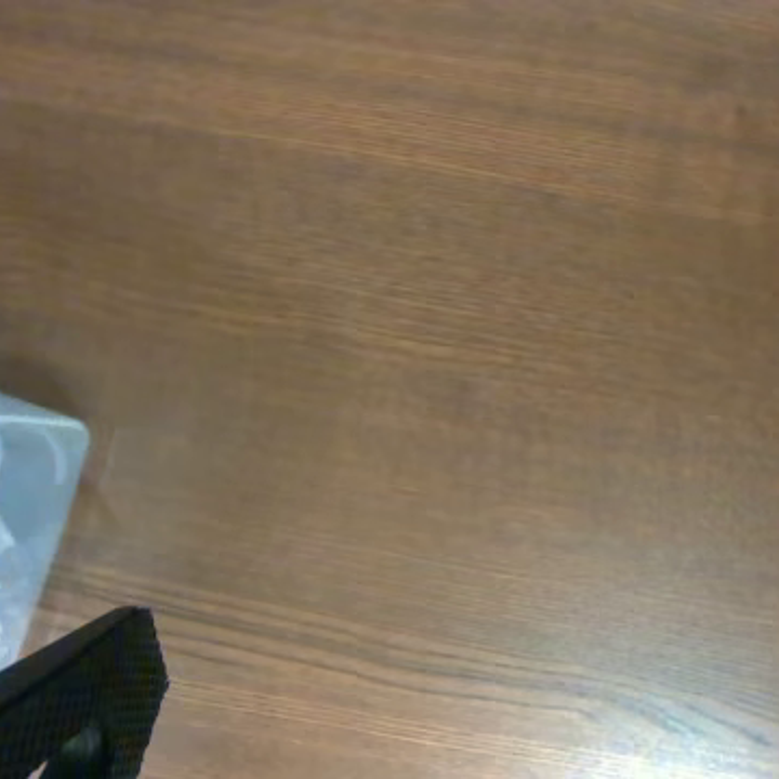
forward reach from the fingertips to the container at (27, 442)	197 millimetres
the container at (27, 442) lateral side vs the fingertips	left
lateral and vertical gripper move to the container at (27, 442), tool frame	206 millimetres left, 79 millimetres down
